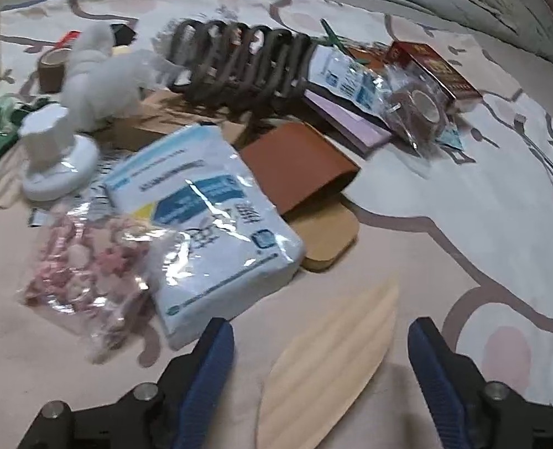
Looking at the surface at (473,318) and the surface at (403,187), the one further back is the surface at (403,187).
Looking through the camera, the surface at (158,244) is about 5 in away.
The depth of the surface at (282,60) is 7 in.
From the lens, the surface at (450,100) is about 10 in away.
